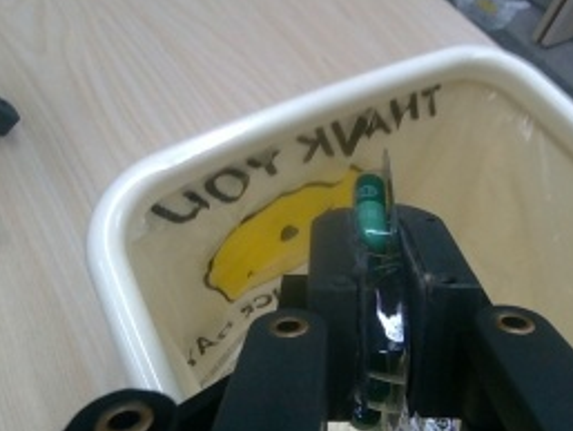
the plastic bag at pixel 386,318 distance to camera = 0.083 m
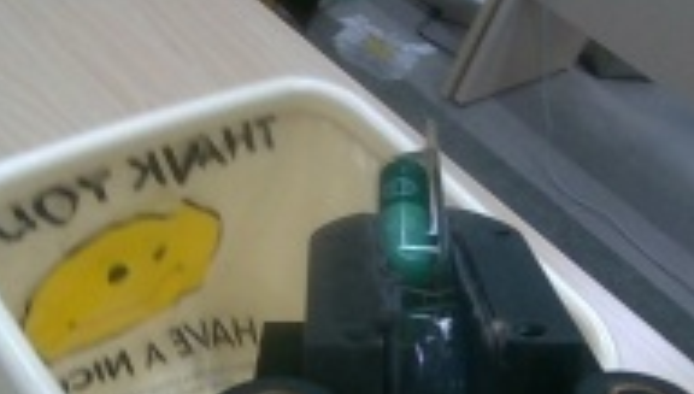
the spot at 298,106 distance to camera = 0.287 m
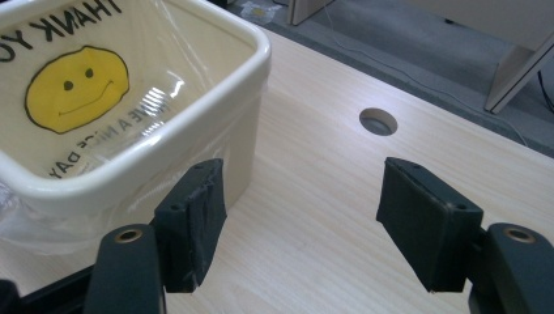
the spot at 553,203 distance to camera = 0.307 m
